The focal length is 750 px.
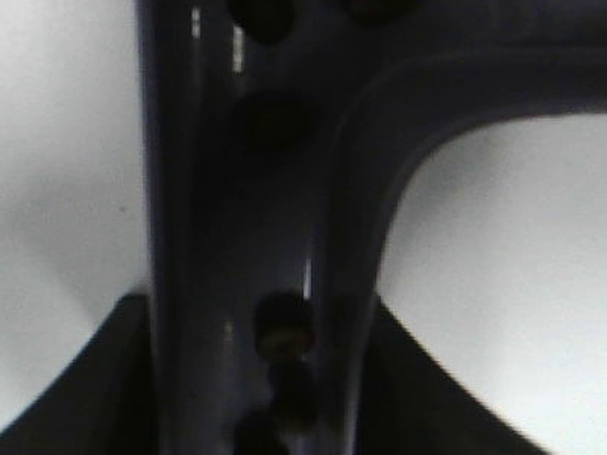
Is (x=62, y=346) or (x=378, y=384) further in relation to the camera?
(x=62, y=346)

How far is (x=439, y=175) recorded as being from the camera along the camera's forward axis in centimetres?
13.1

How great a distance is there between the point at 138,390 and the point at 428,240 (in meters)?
0.059

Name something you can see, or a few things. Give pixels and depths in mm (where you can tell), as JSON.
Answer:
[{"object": "coffee beans", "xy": [261, 5], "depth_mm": 113}, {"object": "grey-purple dustpan", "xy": [202, 203]}]

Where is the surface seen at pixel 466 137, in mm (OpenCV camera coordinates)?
(28, -15, 129)

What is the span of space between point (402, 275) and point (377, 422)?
42mm

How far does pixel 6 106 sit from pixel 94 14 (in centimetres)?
1.9

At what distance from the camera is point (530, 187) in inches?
5.18

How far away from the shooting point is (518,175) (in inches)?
5.15

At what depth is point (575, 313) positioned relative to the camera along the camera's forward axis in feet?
0.477

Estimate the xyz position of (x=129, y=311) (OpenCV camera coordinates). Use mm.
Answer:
(-25, 12, 109)

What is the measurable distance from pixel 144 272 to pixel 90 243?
1.1cm

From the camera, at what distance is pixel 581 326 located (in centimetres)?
14.7

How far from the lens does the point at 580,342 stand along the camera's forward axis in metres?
0.149

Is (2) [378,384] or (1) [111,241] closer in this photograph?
(2) [378,384]

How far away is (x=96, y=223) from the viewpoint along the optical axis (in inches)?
4.65

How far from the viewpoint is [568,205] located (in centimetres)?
13.4
